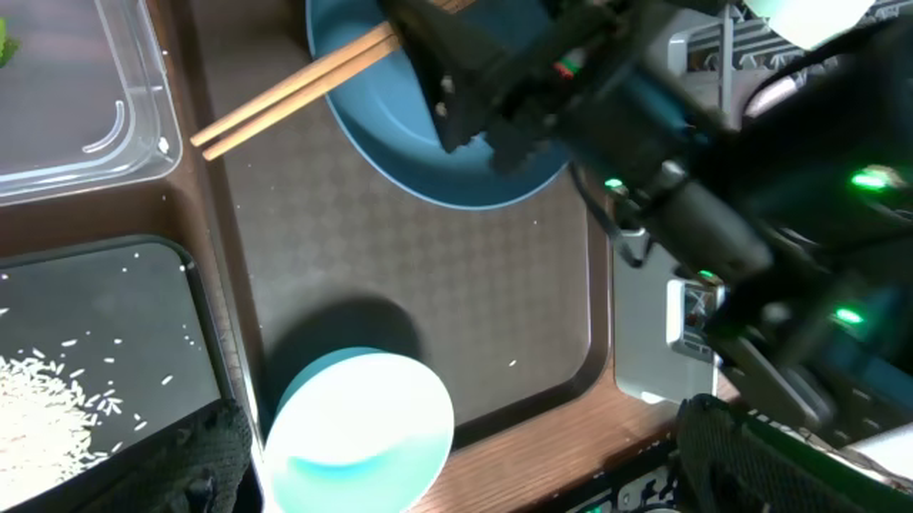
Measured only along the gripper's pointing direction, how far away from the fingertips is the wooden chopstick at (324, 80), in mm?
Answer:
~175 millimeters
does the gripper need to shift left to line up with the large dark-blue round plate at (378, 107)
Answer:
yes
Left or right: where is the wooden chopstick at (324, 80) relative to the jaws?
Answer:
left
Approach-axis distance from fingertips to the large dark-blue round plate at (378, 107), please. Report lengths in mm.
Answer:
~243 millimeters
